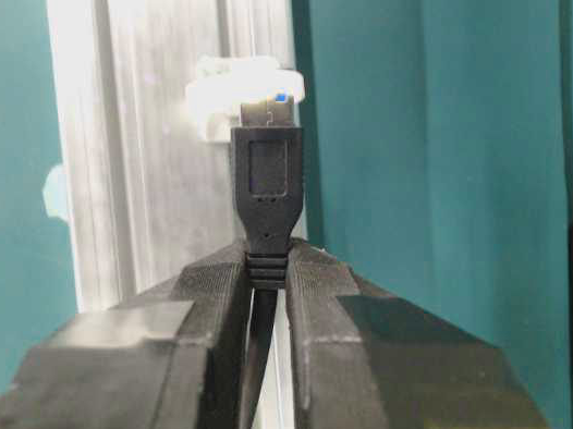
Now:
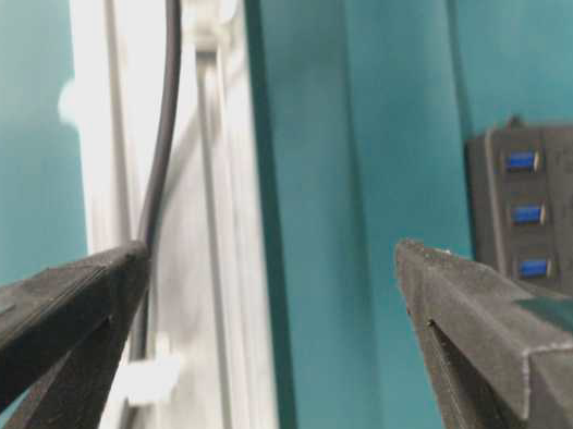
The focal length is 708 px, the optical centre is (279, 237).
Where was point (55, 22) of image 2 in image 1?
[34, 135]
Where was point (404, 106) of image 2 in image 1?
[497, 235]
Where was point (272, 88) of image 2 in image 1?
[327, 217]
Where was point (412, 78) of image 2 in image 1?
[509, 198]
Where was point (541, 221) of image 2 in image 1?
out of view
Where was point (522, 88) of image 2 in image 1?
out of view
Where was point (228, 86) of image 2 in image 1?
hidden
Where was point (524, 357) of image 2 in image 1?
on the gripper
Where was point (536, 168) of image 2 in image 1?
out of view
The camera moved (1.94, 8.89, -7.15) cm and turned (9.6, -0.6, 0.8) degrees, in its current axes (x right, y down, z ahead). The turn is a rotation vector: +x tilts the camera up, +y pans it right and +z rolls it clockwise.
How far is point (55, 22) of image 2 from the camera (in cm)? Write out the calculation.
Match in image 1: (34, 135)
Lens distortion: small
Corrected for the turn = (34, 135) rotated by (-9.6, 0.6, -0.8) degrees = (44, 258)
Shift in y = 258 - 22 = 236 px
Pixels from centre = 258 - 237 = 21 px
Depth = (focal length × move down - pixels from centre × move ahead) / shift = (708 × 8.89 - 21 × (-7.15)) / 236 = (6294.12 - (-150.15)) / 236 = 6444.27 / 236 = 27.3 cm
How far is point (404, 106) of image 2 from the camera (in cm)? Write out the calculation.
Match in image 1: (497, 235)
Lens distortion: small
Corrected for the turn = (497, 235) rotated by (-9.6, 0.6, -0.8) degrees = (509, 352)
Shift in y = 352 - 106 = 246 px
Pixels from centre = 352 - 237 = 115 px
Depth = (focal length × move down - pixels from centre × move ahead) / shift = (708 × 8.89 - 115 × (-7.15)) / 246 = (6294.12 - (-822.25)) / 246 = 7116.37 / 246 = 28.9 cm
